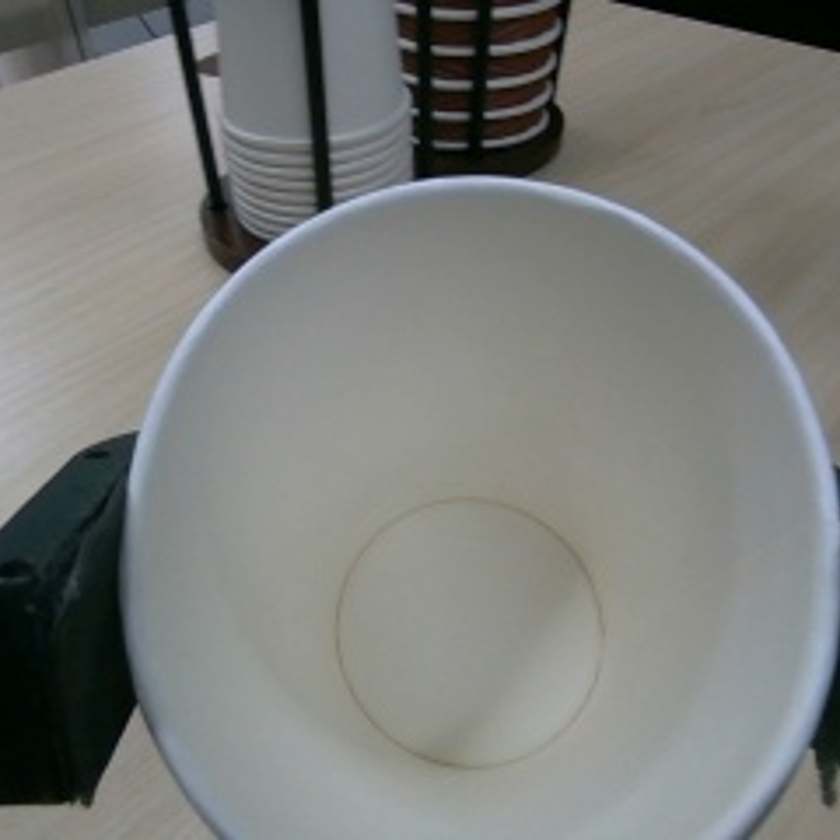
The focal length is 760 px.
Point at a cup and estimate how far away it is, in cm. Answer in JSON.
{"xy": [474, 526], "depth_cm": 13.3}
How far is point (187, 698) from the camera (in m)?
0.074
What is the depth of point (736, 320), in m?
0.079
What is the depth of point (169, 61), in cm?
49.8
